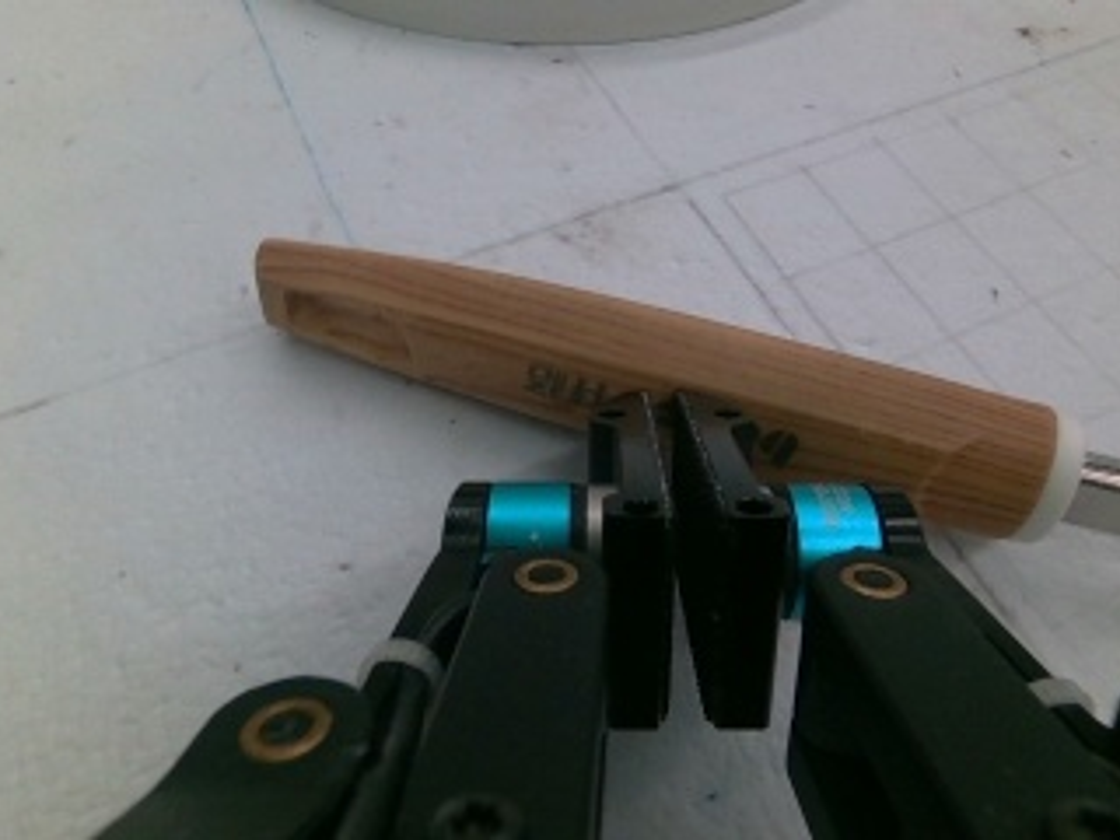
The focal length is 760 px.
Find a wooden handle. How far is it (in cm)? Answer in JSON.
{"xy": [544, 348], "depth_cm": 10.3}
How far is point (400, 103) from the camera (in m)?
0.165
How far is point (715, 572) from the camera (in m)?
0.076
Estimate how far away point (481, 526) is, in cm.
8.2
